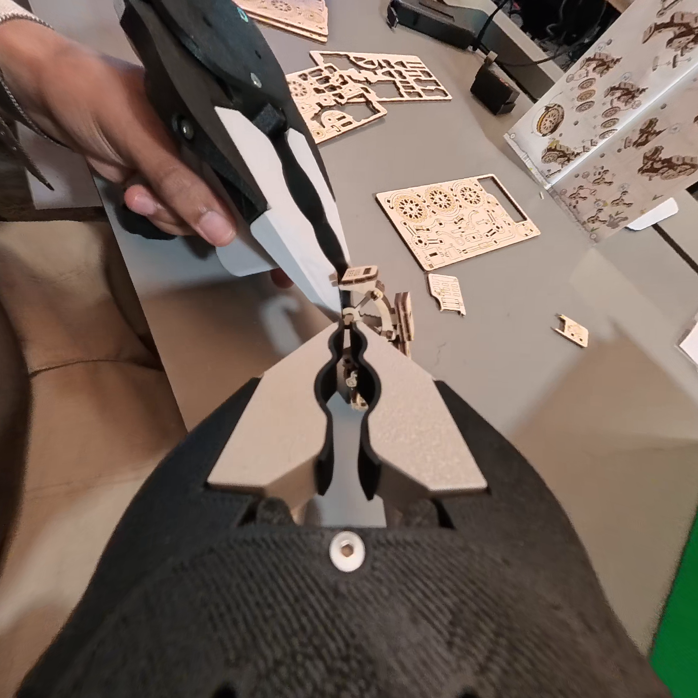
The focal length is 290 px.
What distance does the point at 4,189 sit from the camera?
93.8 centimetres

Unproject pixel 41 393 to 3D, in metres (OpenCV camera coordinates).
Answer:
(-0.210, 0.030, 0.200)

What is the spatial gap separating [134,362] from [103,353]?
22 millimetres

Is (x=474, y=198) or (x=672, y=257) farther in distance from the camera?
(x=672, y=257)

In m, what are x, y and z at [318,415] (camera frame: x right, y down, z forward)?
(-0.009, 0.018, 0.081)

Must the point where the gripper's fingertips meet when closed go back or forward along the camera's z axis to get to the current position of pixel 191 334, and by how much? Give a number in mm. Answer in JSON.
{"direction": "forward", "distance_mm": 27}

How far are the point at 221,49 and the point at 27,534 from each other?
268 mm

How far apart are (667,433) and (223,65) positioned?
390 mm

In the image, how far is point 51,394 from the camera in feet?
0.663

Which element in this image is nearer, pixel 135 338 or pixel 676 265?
pixel 135 338

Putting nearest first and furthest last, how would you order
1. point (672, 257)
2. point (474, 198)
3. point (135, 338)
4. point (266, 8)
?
point (135, 338) → point (474, 198) → point (266, 8) → point (672, 257)

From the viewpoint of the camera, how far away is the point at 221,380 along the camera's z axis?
17.4 centimetres

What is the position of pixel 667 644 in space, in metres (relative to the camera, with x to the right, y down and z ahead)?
(0.185, 0.171, 0.170)

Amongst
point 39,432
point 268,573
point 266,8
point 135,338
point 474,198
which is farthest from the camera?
point 266,8

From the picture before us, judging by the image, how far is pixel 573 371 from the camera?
24.9 centimetres

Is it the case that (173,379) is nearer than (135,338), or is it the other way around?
(173,379)

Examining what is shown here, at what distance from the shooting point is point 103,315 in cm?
24.1

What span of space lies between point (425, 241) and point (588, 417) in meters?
0.195

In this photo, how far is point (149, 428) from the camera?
0.213 m

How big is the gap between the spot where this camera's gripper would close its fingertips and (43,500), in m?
0.213

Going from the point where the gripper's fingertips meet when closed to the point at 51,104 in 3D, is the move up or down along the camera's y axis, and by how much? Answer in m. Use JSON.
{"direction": "up", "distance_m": 0.101}

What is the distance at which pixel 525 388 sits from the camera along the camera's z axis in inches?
9.00

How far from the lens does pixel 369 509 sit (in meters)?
0.167

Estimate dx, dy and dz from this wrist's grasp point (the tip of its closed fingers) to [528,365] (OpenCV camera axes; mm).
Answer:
(146, 28, 86)

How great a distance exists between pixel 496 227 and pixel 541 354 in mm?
138

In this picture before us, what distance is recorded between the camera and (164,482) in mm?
64

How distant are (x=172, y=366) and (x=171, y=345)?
0.013m
